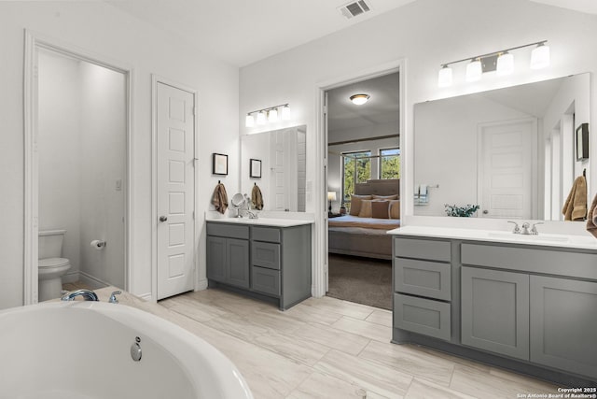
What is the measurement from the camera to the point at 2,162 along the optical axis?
212 cm

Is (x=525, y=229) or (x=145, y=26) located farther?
(x=145, y=26)

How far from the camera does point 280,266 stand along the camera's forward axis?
2.84m

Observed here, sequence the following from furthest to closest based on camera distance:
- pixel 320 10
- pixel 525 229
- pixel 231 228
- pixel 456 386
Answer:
pixel 231 228 > pixel 320 10 > pixel 525 229 > pixel 456 386

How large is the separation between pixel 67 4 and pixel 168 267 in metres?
2.52

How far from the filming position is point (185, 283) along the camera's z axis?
10.9ft

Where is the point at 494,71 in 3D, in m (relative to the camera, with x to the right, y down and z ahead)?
(1.52, -0.99, 2.25)

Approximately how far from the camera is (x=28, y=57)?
2.21 meters

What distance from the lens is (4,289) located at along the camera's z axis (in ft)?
6.95

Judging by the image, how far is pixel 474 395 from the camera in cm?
163

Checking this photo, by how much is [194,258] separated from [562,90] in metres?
3.67

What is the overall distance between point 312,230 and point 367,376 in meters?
1.66

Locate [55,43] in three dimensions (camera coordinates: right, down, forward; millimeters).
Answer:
(-1953, -1252, 2344)

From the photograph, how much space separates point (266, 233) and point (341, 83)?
1766 millimetres

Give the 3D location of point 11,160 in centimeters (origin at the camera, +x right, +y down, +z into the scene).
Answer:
(-212, -29, 216)

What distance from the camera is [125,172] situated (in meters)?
2.89

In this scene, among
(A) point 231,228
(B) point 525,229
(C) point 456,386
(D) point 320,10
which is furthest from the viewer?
(A) point 231,228

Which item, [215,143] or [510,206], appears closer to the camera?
[510,206]

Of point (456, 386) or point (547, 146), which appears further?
point (547, 146)

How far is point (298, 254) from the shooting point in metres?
3.05

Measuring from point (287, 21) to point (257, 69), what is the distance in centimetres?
97

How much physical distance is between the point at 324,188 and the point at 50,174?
3427mm

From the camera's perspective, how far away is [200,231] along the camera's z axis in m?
3.48
